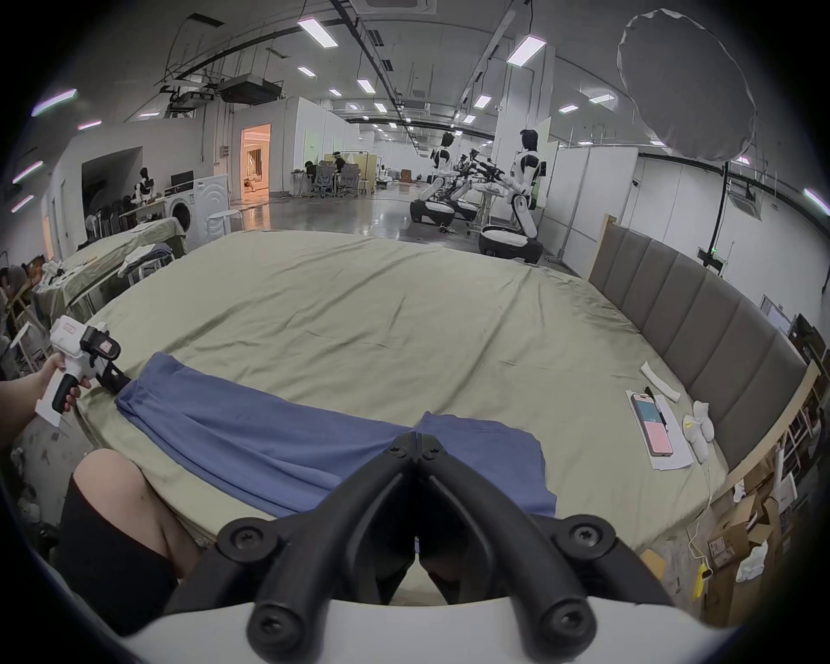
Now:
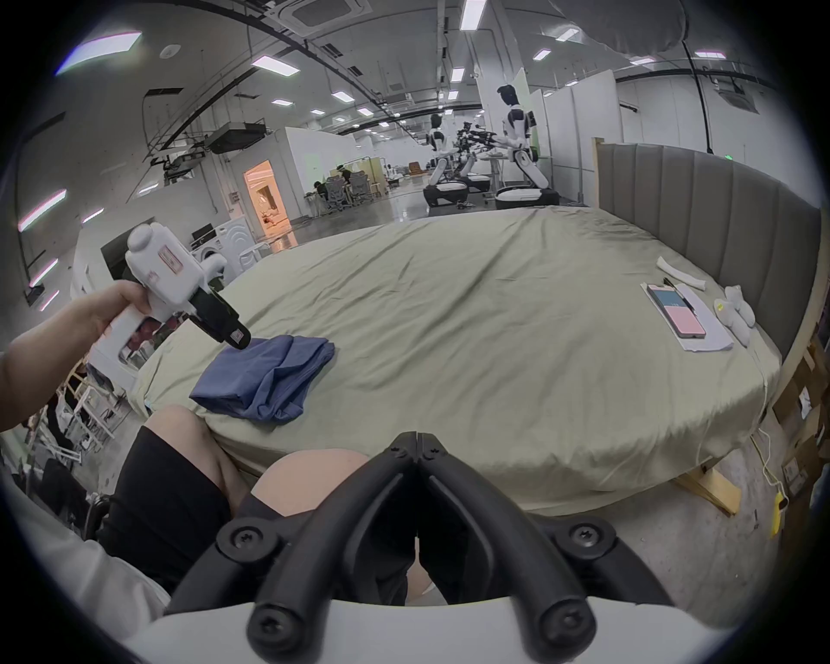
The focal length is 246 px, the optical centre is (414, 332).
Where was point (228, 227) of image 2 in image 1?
[207, 183]
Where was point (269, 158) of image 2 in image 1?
[272, 123]
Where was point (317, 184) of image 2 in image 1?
[308, 164]
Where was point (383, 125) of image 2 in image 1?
[391, 125]
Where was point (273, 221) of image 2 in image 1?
[253, 187]
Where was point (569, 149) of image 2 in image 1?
[565, 205]
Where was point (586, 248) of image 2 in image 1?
[580, 335]
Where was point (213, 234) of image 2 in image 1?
[190, 185]
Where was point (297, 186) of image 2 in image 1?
[288, 160]
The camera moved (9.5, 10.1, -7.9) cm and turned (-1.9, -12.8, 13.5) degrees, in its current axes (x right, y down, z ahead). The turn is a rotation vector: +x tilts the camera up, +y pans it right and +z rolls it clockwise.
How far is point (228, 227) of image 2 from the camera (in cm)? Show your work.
Same point in image 1: (207, 183)
Lens distortion: too large to triangulate
Estimated depth ≈ 216.9 cm
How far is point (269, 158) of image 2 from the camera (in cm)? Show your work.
Same point in image 1: (272, 123)
Lens distortion: too large to triangulate
Estimated depth ≈ 536.3 cm
